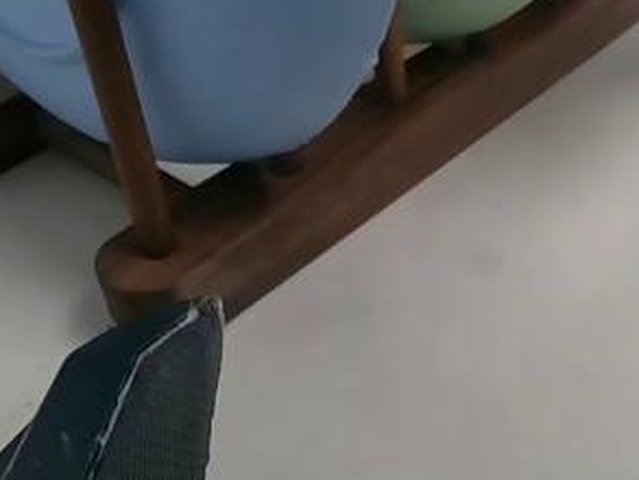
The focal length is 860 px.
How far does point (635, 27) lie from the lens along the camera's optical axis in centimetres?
28.1

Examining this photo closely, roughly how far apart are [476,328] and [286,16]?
7.9 cm

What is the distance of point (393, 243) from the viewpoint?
0.209 metres

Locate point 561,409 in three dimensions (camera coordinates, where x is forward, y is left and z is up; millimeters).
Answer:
(163, -47, -33)

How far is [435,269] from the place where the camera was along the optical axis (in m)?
0.200

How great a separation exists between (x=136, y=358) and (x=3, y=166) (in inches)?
7.22

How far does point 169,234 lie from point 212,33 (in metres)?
0.051

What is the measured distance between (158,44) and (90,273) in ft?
0.243

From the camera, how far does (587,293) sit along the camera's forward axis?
0.618 feet

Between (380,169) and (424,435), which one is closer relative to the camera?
(424,435)

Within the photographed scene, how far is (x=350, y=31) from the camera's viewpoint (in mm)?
148

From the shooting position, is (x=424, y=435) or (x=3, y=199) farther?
(x=3, y=199)

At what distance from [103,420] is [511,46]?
0.201m

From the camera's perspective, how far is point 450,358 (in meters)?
0.177

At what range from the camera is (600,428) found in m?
0.158

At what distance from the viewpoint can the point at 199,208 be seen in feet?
0.648

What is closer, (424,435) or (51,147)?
(424,435)

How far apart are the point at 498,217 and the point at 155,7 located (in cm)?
10.1

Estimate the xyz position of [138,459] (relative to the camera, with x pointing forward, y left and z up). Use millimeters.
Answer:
(75, 15, -19)

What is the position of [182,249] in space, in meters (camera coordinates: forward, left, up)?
(0.188, 0.029, -0.002)

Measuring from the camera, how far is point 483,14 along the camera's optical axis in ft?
0.738
